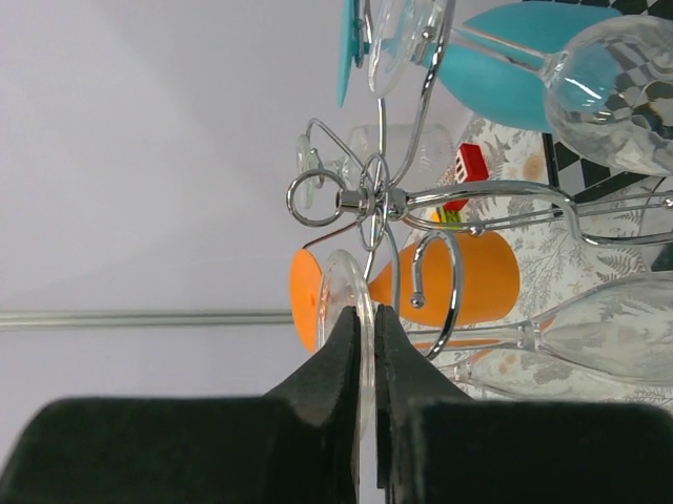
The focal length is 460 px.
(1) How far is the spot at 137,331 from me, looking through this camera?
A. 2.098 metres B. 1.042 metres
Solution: B.
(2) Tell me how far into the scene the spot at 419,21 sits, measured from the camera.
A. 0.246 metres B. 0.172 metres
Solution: B.
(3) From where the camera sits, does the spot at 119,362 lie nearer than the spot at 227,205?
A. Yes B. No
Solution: B.
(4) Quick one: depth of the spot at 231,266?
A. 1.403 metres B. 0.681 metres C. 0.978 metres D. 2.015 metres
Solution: C.
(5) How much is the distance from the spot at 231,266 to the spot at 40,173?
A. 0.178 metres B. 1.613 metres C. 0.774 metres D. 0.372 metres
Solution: D.
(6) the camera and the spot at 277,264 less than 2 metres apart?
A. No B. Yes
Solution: B.
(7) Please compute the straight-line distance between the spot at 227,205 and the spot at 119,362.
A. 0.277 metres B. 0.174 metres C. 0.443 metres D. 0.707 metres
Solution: C.
